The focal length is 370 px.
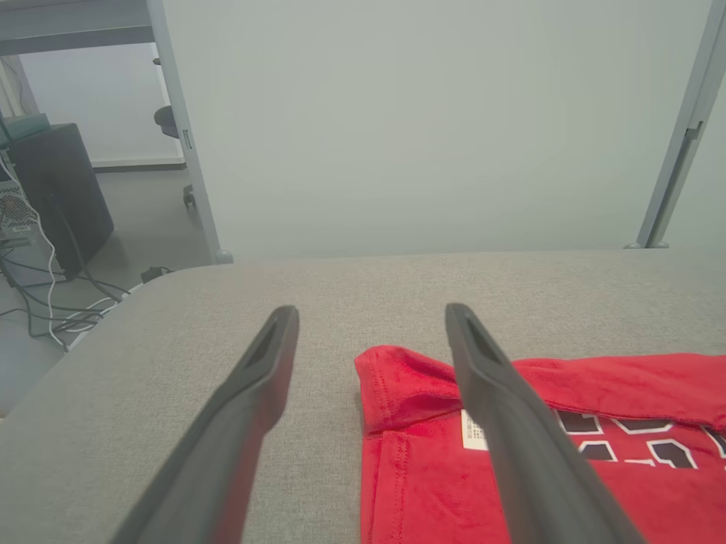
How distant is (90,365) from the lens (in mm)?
359

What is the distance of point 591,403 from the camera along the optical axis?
247 mm

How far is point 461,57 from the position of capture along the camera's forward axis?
0.68 metres

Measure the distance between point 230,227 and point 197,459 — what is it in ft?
2.83

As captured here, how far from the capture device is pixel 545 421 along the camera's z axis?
0.07 meters

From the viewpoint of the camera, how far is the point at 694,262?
0.46 m

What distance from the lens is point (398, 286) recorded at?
0.44 meters

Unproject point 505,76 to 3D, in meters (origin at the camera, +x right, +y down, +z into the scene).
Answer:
(0.267, -0.365, 0.687)

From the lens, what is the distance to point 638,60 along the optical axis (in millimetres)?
666

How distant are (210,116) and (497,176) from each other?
0.59 m

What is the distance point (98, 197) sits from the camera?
5.386ft

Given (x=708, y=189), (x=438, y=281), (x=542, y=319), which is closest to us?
(x=542, y=319)

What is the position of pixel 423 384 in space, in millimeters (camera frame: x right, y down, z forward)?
(43, 80, 255)

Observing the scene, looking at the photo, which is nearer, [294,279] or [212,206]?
[294,279]

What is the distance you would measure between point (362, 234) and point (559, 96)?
1.569 ft

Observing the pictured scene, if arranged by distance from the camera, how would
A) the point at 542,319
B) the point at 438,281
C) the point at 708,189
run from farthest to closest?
the point at 708,189
the point at 438,281
the point at 542,319

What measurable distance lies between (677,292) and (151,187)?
270.9 cm

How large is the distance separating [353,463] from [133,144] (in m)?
3.06

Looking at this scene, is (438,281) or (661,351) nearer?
(661,351)

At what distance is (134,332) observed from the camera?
1.316 ft

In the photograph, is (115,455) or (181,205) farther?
(181,205)

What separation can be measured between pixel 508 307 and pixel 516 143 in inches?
19.27

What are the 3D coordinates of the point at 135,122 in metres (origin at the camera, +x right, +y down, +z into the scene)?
(-1.539, -1.015, 2.578)
